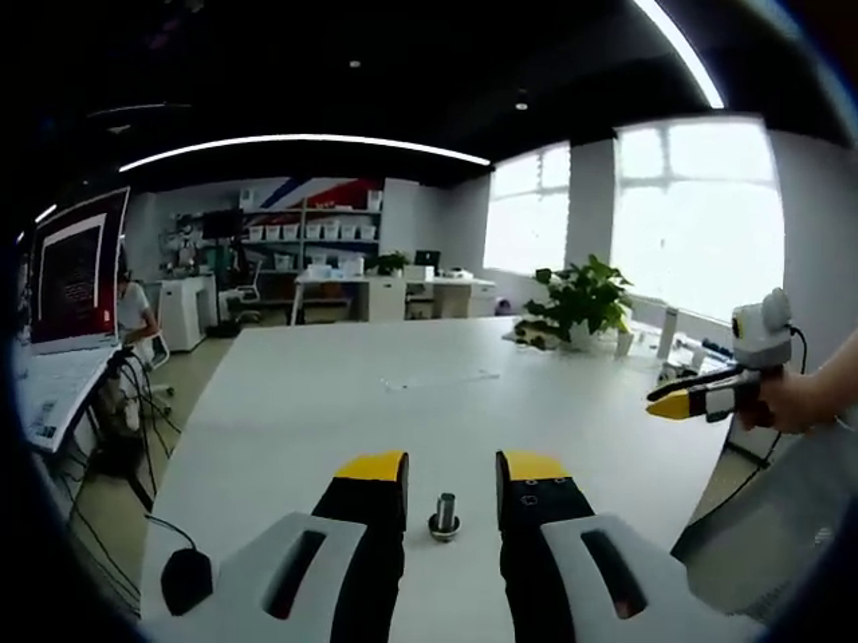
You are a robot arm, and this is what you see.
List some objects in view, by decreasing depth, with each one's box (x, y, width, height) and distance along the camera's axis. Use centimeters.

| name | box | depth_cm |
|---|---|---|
| white storage bin | [341, 224, 17, 16] | 570.5 |
| white storage bin | [323, 220, 18, 20] | 553.9 |
| white storage bin | [273, 255, 21, 17] | 528.7 |
| white storage bin | [282, 224, 17, 16] | 519.6 |
| white storage bin | [265, 225, 17, 16] | 503.4 |
| computer monitor | [414, 251, 27, 20] | 420.6 |
| green potted plant | [367, 251, 42, 25] | 376.0 |
| white cabinet | [468, 284, 28, 33] | 363.8 |
| white cabinet | [366, 279, 40, 44] | 330.3 |
| computer monitor | [202, 209, 41, 31] | 319.9 |
| white cylindrical container | [657, 307, 21, 53] | 96.8 |
| green potted plant | [515, 255, 116, 95] | 96.1 |

